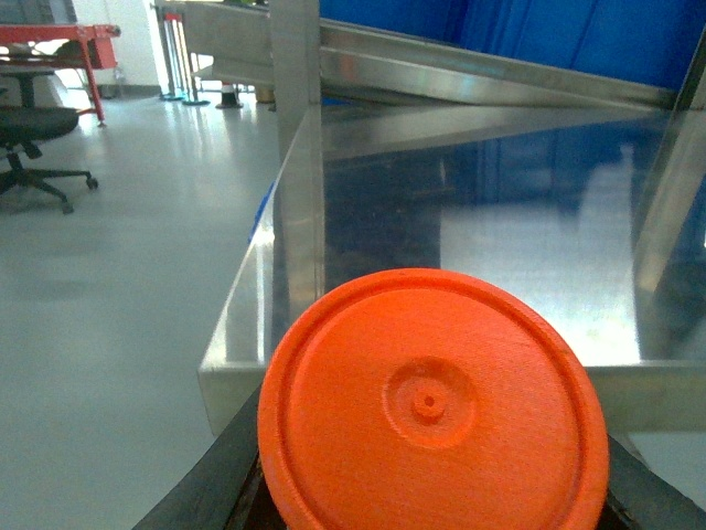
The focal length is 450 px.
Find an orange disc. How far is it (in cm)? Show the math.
Pixel: (425, 403)
Endpoints: (260, 399), (597, 399)
Size in the image = 597 − 260 = 337 px
Real size ≈ 4.9 cm
Depth = focal length × real size / size in the image = 450 × 4.9 / 337 = 6.5 cm
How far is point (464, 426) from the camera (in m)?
0.06
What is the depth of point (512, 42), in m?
0.72
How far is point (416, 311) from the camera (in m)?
0.07
